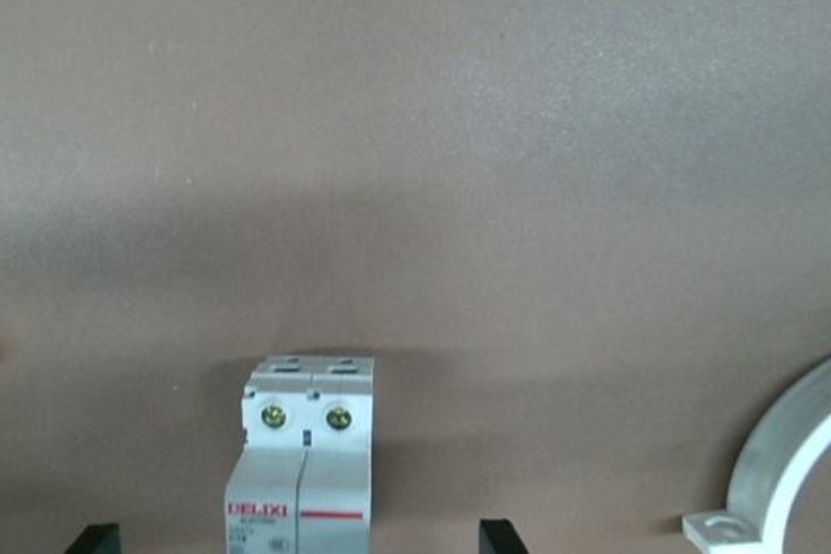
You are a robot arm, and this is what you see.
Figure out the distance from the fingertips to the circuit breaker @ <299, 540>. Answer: 15 millimeters
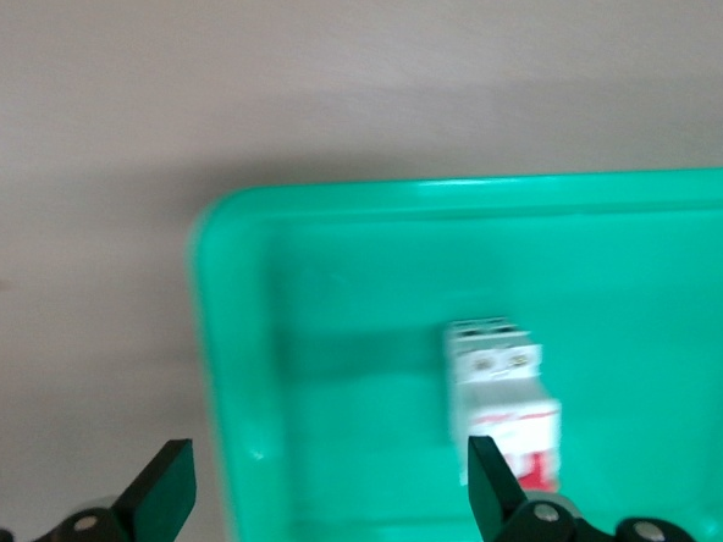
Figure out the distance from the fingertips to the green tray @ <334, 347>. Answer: 99 millimeters
